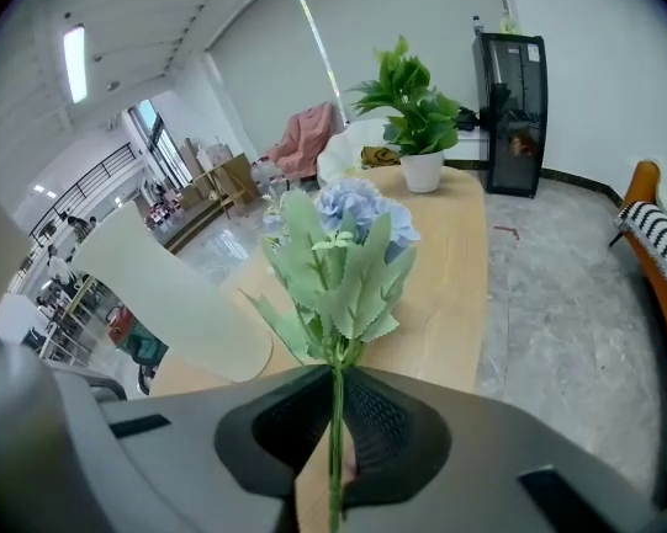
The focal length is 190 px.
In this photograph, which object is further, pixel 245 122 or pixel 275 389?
pixel 245 122

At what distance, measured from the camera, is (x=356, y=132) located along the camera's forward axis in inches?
61.55

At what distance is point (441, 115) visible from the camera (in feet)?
0.888

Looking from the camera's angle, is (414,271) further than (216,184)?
No

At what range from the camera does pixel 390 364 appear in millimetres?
185

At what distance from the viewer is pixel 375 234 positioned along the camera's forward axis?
0.337 feet

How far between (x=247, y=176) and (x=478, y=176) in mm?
2889

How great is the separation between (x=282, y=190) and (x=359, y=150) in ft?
4.543

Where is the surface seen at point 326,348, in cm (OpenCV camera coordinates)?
(-0.5, 5.0, 10.7)

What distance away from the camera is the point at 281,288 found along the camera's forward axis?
1.093 ft

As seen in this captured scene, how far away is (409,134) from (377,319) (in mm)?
402

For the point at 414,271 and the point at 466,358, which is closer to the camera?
the point at 466,358

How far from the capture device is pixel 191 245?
95.80 inches

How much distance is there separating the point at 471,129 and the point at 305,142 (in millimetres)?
1474

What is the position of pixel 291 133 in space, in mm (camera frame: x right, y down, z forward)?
(-509, -1608, 1975)

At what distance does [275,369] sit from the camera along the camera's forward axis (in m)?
0.223

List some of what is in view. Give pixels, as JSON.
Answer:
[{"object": "stem", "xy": [338, 443]}, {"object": "blooms", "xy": [348, 197]}, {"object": "potted green plant", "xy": [412, 99]}]

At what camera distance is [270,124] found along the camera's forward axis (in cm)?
227.6
